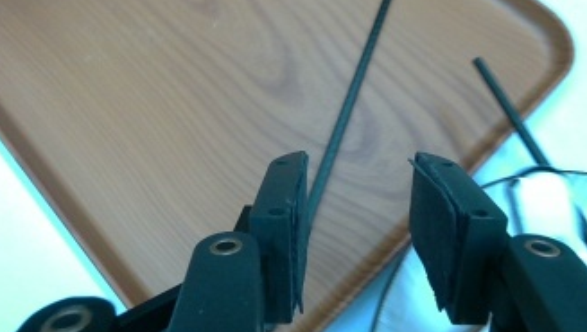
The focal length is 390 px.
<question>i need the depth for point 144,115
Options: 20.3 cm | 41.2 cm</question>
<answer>20.3 cm</answer>
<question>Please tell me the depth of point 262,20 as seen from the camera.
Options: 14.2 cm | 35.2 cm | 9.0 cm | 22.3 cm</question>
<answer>22.3 cm</answer>
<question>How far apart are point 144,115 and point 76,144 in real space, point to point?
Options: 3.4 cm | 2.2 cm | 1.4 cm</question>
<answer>3.4 cm</answer>
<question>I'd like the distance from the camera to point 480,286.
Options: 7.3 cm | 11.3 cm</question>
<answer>7.3 cm</answer>
